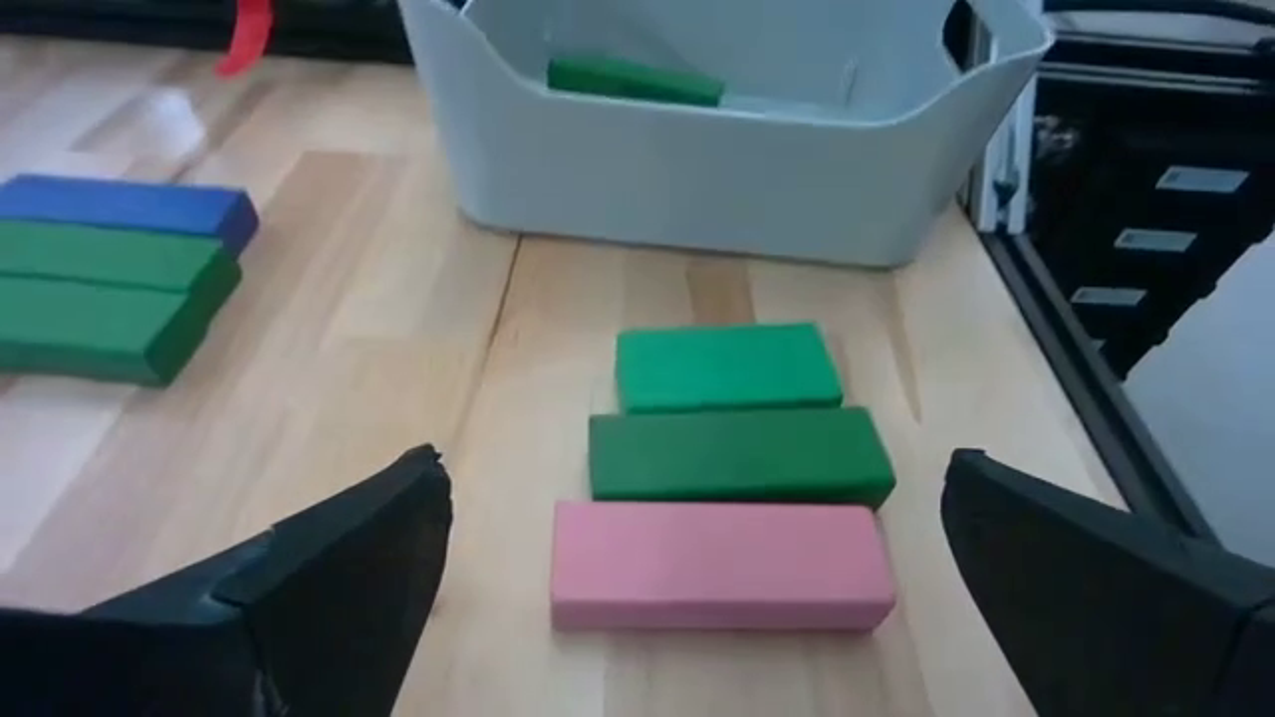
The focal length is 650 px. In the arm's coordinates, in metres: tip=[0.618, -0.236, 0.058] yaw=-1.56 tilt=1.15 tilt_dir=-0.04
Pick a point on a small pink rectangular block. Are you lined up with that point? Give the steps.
Small pink rectangular block: at (698, 566)
Spot straight below the gripper: (671, 587)
Gap right in the image ≈ 0.006 m
Gap up in the image ≈ 0.005 m
Image right, in the arm's axes = (cos(yaw), sin(yaw)) = (cos(-1.56), sin(-1.56)) = (0.011, -1.000)
Image up, in the arm's axes = (-sin(yaw), cos(yaw)) = (1.000, 0.011)
Move = gap right * image right + gap up * image up = 0.006 * (0.011, -1.000) + 0.005 * (1.000, 0.011) = (0.005, -0.006) m
New position = tip + move = (0.618, -0.236) + (0.005, -0.006) = (0.623, -0.242) m
Length of the move = sqrt(0.005^2 + (-0.006)^2) = 0.008 m
Lined up (within 0.02 m)? 0.008 < 0.02, so yes
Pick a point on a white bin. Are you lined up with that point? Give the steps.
White bin: at (811, 170)
Spot straight below the gripper: (671, 587)
Gap right in the image ≈ 0.044 m
Gap up in the image ≈ 0.124 m
Image right, in the arm's axes = (cos(yaw), sin(yaw)) = (cos(-1.56), sin(-1.56)) = (0.011, -1.000)
Image up, in the arm's axes = (-sin(yaw), cos(yaw)) = (1.000, 0.011)
Move = gap right * image right + gap up * image up = 0.044 * (0.011, -1.000) + 0.124 * (1.000, 0.011) = (0.124, -0.043) m
New position = tip + move = (0.618, -0.236) + (0.124, -0.043) = (0.742, -0.279) m
Length of the move = sqrt(0.124^2 + (-0.043)^2) = 0.131 m
Lined up (within 0.02 m)? 0.131 >= 0.02, so no
